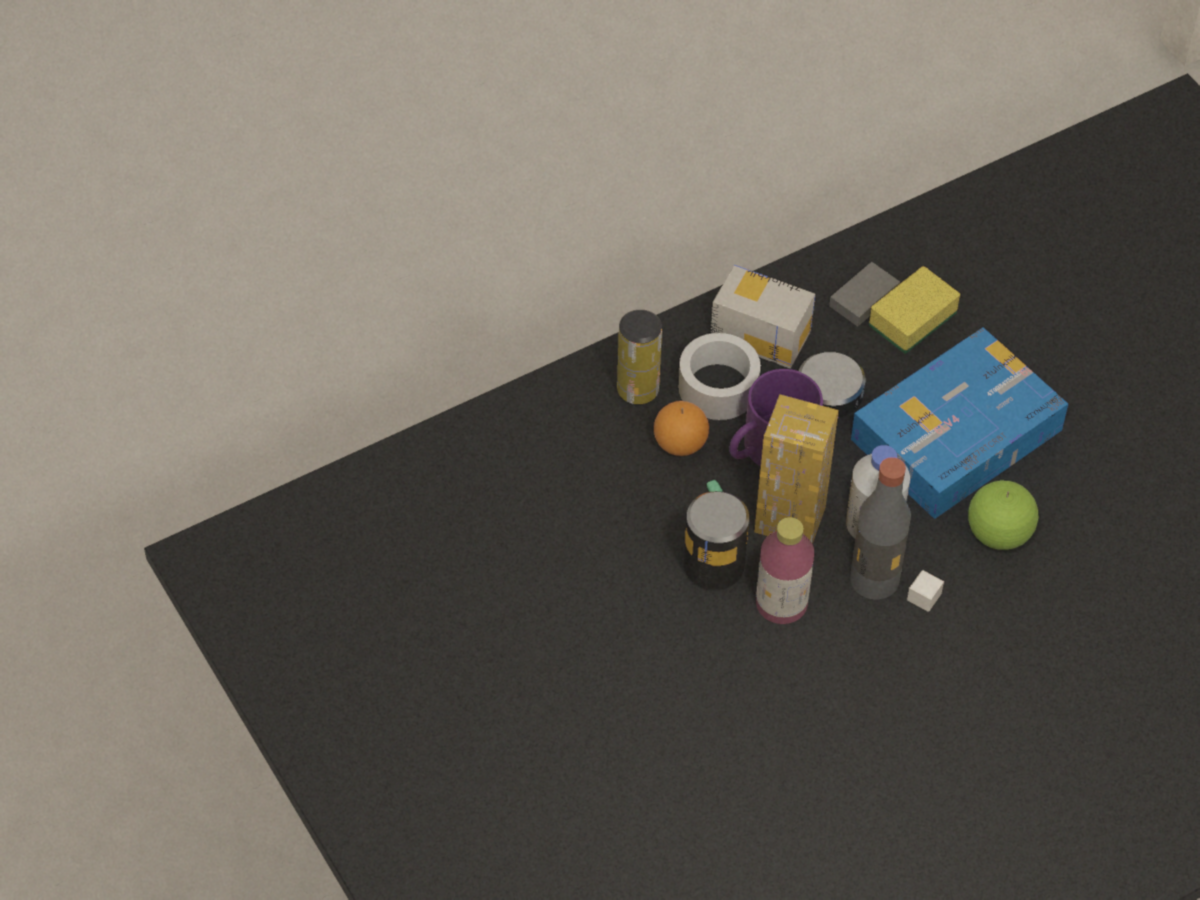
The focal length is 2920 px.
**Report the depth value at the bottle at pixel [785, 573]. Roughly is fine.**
3.4m

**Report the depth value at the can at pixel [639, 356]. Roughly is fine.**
3.6m

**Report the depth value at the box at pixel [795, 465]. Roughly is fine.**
3.4m

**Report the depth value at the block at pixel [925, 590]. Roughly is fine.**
3.5m

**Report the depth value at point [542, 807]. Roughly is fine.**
3.3m

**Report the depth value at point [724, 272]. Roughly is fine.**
4.9m

